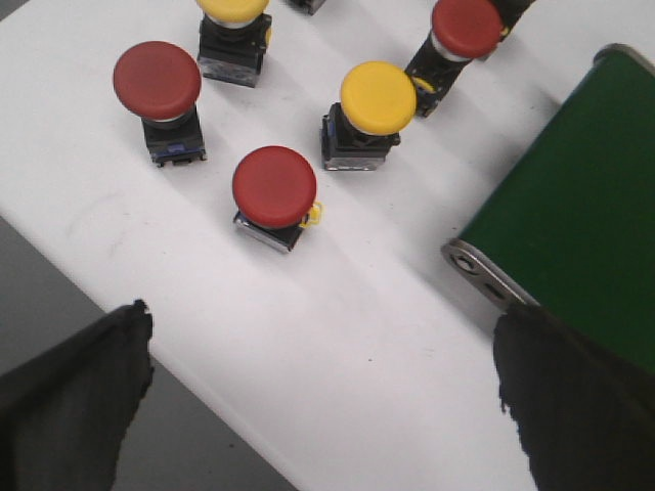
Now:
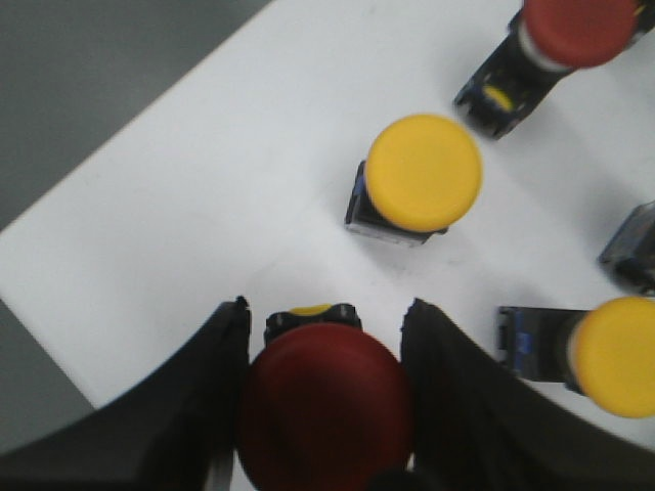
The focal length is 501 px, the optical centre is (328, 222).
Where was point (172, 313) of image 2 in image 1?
[68, 138]
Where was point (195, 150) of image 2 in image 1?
[82, 21]
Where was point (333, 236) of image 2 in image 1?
hidden
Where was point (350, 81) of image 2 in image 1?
out of view
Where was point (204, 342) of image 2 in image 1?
on the gripper
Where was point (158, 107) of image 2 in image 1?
out of view
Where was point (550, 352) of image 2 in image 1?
[341, 127]
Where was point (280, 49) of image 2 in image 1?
out of view
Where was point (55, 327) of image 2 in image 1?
out of view
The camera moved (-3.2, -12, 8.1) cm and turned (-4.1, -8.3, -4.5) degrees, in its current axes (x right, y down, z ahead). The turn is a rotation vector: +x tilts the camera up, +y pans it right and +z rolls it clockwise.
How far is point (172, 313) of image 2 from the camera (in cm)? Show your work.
Match in image 1: (68, 138)
Lens distortion: small
With the camera's turn undone = (68, 138) rotated by (4.1, 8.3, 4.5) degrees = (159, 90)
Shift in y = 90 − 313 = -223 px
Pixels from centre = 90 − 222 = -132 px
Depth = (focal length × move down − pixels from centre × move ahead) / shift = (501 × (-12) − (-132) × 8.1) / (-223) = (-6012 − (-1069.2)) / (-223) = -4942.8 / (-223) = 22.2 cm
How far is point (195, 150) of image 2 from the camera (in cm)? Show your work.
Match in image 1: (82, 21)
Lens distortion: small
With the camera's turn undone = (82, 21) rotated by (4.1, 8.3, 4.5) degrees = (177, -25)
Shift in y = -25 − 150 = -175 px
Pixels from centre = -25 − 222 = -247 px
Depth = (focal length × move down − pixels from centre × move ahead) / shift = (501 × (-12) − (-247) × 8.1) / (-175) = (-6012 − (-2000.7)) / (-175) = -4011.3 / (-175) = 22.9 cm
